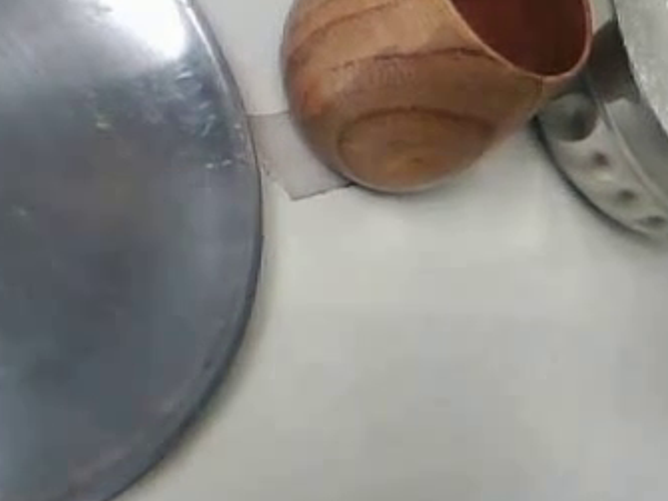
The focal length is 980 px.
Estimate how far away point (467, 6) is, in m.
0.318
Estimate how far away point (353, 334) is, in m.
0.306
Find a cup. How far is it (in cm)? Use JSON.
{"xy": [423, 52], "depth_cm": 26.3}
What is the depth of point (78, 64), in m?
0.259
